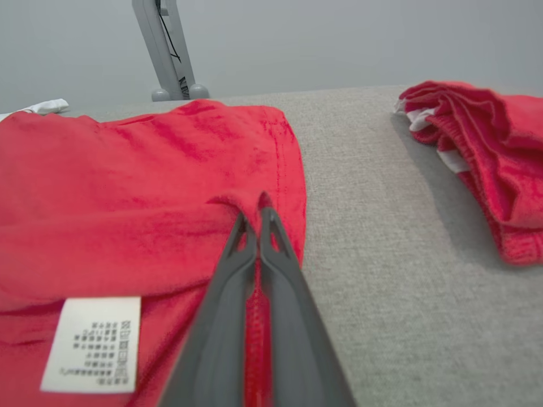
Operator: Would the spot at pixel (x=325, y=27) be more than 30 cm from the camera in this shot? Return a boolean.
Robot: true
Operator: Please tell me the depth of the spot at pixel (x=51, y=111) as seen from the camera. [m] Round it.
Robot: It's about 0.28 m away.
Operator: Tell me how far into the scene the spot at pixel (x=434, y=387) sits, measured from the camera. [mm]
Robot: 104 mm or so.
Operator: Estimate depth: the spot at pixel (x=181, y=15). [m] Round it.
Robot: The spot at pixel (x=181, y=15) sits about 0.47 m away.
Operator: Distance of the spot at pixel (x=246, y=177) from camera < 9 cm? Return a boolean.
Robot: false
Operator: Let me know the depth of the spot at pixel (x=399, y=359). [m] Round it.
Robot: Somewhere near 0.11 m.
